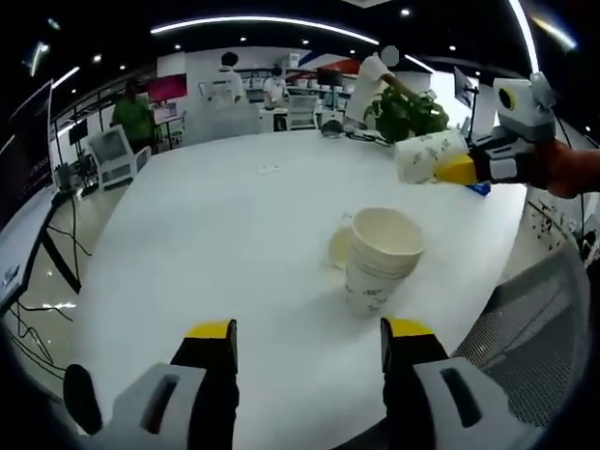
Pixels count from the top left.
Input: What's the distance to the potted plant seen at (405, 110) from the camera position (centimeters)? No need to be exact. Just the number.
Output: 61
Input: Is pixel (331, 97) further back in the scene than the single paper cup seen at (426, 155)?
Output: yes
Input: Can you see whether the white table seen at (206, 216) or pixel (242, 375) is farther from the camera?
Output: white table seen at (206, 216)
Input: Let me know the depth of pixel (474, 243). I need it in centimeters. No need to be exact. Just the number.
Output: 32
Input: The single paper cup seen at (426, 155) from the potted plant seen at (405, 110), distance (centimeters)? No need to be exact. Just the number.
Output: 62
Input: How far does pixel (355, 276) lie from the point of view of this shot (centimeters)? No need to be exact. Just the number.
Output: 18
